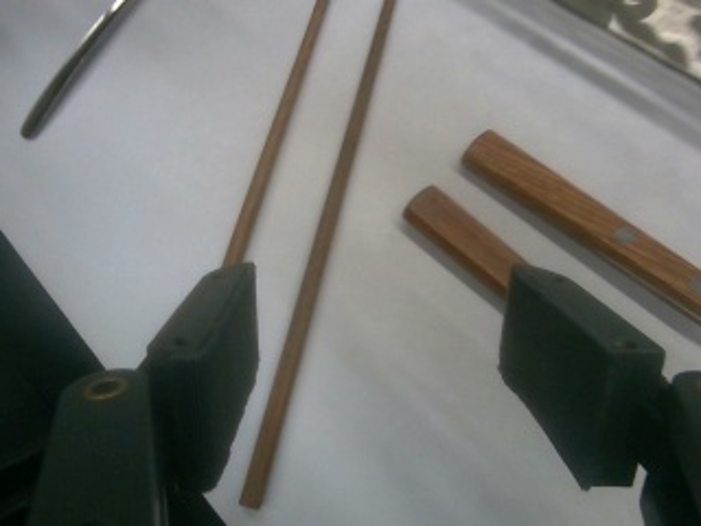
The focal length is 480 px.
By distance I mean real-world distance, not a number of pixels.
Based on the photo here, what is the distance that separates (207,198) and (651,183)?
0.170 meters

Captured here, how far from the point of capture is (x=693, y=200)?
0.176 meters

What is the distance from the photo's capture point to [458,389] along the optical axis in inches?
6.26

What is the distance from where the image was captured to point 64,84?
212 mm

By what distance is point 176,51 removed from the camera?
215 mm

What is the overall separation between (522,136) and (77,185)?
18.2 centimetres

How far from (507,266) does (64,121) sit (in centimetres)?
19.5

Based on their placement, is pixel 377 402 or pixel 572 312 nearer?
pixel 572 312

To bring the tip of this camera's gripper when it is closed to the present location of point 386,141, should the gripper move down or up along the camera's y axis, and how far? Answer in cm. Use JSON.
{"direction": "up", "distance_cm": 5.6}

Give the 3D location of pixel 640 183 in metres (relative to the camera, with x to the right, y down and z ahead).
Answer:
(0.108, -0.030, 0.180)

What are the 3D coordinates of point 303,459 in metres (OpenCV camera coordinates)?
(-0.015, 0.064, 0.154)

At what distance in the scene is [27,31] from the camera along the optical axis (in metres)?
0.224

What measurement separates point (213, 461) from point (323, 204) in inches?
4.93

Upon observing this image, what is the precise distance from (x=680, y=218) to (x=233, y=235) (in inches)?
6.46

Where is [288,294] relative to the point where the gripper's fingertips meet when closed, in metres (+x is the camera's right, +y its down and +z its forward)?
(-0.028, 0.005, 0.061)

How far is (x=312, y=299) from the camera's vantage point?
0.562 ft

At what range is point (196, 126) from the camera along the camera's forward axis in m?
0.201

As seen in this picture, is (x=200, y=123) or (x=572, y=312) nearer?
(x=572, y=312)

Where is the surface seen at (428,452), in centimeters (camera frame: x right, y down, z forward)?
(2.5, 6.1, 15.3)

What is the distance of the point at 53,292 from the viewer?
0.178m

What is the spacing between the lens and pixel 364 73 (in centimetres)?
20.4

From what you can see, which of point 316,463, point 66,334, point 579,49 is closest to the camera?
point 316,463

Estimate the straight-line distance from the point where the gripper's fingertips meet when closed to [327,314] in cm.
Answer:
6.0

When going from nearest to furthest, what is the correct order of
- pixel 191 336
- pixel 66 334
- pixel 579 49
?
pixel 191 336 < pixel 66 334 < pixel 579 49

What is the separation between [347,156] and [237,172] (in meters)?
0.045

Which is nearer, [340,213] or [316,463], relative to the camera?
[316,463]

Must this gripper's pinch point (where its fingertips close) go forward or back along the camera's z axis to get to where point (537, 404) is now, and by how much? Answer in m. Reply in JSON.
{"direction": "back", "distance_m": 0.024}
